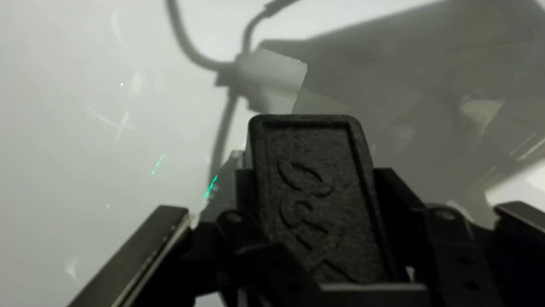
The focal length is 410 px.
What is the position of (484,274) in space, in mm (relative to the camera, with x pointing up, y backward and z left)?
(-27, -96, -47)

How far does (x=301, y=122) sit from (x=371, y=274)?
0.067 meters

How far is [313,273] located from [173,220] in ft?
0.169

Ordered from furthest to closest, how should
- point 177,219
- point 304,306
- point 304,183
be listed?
point 304,183 > point 177,219 > point 304,306

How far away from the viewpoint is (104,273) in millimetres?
94

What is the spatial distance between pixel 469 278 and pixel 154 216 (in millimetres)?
81

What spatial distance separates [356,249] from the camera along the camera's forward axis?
0.145 m

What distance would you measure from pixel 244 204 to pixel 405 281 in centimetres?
5.7

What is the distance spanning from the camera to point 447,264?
9.9cm

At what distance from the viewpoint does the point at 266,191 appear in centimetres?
15.1

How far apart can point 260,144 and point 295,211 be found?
0.031 metres

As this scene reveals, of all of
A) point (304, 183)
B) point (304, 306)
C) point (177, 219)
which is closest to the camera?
point (304, 306)

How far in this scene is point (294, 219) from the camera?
14.6cm

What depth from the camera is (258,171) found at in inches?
6.12

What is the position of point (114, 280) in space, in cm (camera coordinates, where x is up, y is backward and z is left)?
(-2.9, -9.2, 3.6)

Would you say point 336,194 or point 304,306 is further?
point 336,194

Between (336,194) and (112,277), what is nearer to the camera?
(112,277)

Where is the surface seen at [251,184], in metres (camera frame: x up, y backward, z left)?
(-0.011, -0.145, 0.008)

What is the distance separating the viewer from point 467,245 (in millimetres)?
109

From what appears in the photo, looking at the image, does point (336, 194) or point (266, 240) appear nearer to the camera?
point (266, 240)

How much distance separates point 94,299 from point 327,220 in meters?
0.086

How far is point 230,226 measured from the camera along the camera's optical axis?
0.117 metres

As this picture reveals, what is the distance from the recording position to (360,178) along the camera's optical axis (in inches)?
6.42
